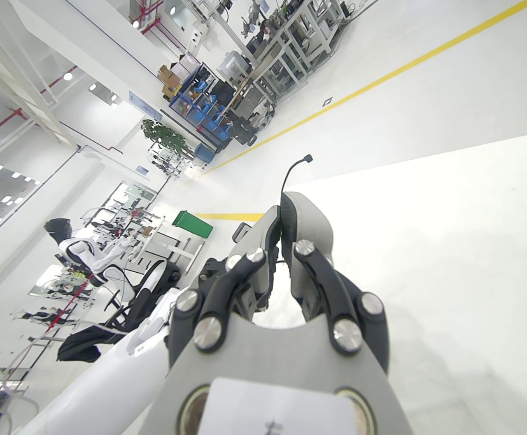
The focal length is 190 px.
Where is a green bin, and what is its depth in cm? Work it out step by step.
Position in the image: (185, 221)
Opposite edges: (177, 216), (209, 234)
Span in pixels = √((209 - 177)² + (234 - 216)²) = 37 px
True span ≈ 49.3 cm
Depth = focal length × true span / span in pixels = 190 × 49.3 / 37 = 253.2 cm
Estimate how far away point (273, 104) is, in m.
3.778
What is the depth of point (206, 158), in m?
5.338
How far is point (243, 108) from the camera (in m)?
3.886
